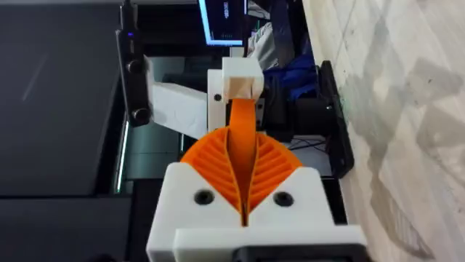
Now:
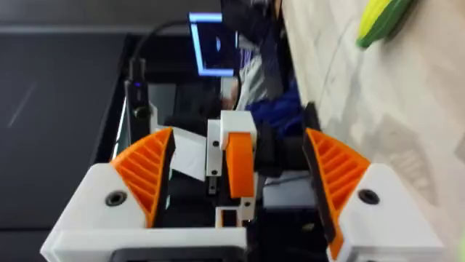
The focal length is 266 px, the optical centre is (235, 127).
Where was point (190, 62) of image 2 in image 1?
[198, 33]
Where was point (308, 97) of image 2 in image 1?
[322, 57]
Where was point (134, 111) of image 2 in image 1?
[127, 65]
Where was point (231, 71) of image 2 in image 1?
[240, 42]
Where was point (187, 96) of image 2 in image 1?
[195, 69]
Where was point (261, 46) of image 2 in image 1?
[272, 10]
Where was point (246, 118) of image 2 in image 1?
[252, 65]
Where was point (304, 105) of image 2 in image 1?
[319, 65]
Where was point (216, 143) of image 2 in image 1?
[218, 96]
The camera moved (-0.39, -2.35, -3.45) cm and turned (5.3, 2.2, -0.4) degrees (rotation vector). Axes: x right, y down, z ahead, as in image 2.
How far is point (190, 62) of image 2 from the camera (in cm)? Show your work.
In image 1: (198, 33)
Lens distortion: small
Without the rotation = (198, 33) rotated by (-5.3, -2.2, 0.4) degrees = (189, 59)
Disparity in y = 59 - 62 = -3 px, too small to triangulate
Estimated depth ≈ 318.7 cm
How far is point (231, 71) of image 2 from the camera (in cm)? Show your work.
In image 1: (240, 42)
Lens distortion: small
Without the rotation = (240, 42) rotated by (-5.3, -2.2, 0.4) degrees = (230, 68)
Disparity in y = 68 - 71 = -3 px, too small to triangulate
Estimated depth ≈ 218.3 cm
